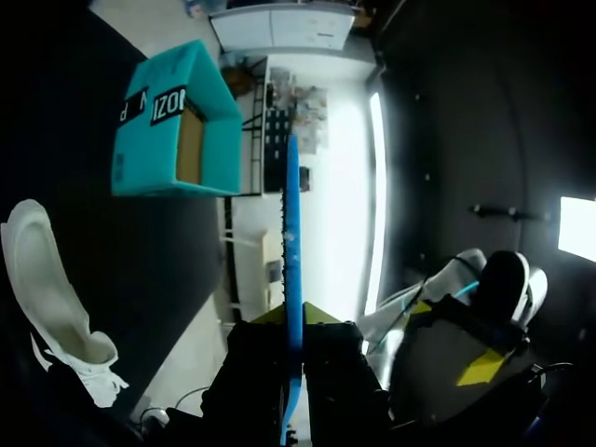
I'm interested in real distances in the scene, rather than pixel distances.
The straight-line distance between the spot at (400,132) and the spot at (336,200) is 1.61 metres.
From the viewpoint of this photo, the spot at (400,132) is 2.61 metres away.
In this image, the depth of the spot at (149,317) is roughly 0.31 metres.
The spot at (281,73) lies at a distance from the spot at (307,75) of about 0.50 metres.
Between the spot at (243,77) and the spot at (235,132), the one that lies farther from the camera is the spot at (243,77).
